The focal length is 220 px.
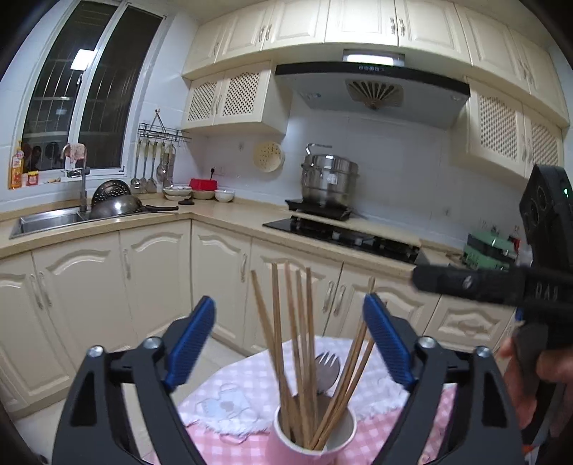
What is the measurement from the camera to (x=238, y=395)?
266 millimetres

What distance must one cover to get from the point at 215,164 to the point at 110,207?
3.463ft

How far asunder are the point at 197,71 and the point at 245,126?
64.6cm

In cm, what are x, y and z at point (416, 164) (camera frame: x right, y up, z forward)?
(75.4, 44.6, 109.0)

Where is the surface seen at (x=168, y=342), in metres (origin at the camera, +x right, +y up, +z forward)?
(-0.050, -0.043, 0.074)

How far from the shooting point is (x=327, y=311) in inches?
34.12

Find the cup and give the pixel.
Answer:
(289, 448)

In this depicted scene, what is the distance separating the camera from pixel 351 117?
1198 mm

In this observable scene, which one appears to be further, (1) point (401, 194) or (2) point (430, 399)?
(1) point (401, 194)

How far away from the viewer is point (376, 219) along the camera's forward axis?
4.149ft

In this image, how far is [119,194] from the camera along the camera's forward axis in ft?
3.002

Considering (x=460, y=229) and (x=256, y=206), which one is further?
(x=256, y=206)

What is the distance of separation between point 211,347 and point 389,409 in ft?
3.930

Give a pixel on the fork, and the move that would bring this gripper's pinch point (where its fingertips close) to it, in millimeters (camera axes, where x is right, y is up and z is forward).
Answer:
(327, 367), offset (39, -95, 65)

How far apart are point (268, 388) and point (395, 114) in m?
1.418

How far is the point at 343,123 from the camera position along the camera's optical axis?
1.228 m

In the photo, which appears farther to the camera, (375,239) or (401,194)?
(401,194)

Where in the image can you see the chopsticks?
(299, 343)

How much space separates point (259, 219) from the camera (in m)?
1.139

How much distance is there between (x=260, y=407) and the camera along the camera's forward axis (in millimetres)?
251

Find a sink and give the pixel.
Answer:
[50, 218]
